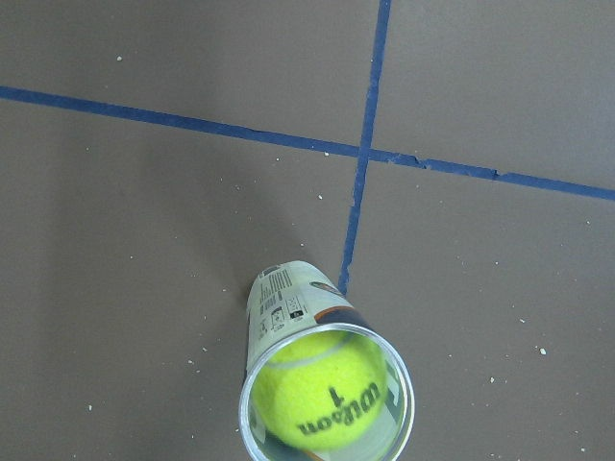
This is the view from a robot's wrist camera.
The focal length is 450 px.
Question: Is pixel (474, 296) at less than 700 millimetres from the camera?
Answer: yep

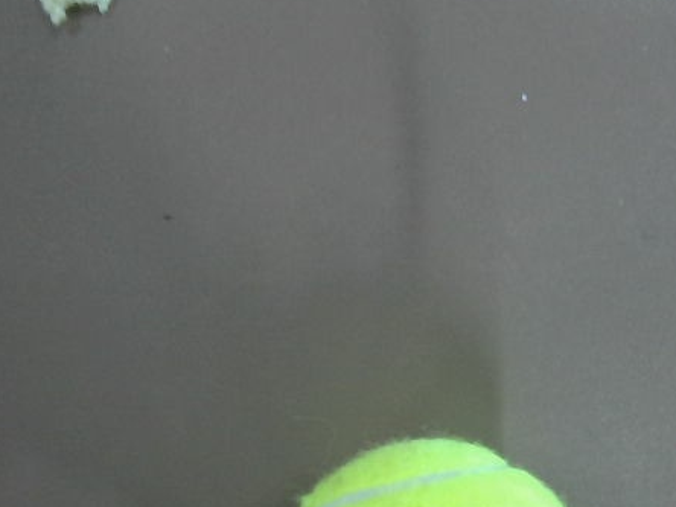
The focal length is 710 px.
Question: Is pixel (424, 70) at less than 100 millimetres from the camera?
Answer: nope

